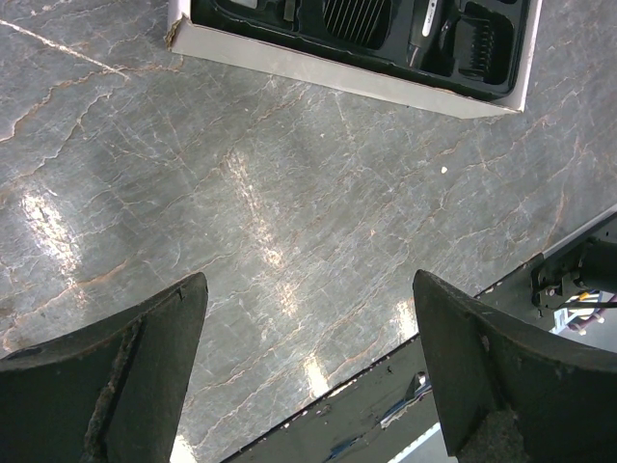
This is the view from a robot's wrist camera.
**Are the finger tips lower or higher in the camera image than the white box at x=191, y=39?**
In the camera image, the finger tips appear lower than the white box at x=191, y=39.

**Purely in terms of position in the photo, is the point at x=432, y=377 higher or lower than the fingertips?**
In the photo, the point at x=432, y=377 appears lower than the fingertips.

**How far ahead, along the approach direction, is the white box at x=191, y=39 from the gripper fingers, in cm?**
That'd be 13.8 centimetres.

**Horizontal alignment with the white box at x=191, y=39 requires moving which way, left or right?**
Confirmed: left.

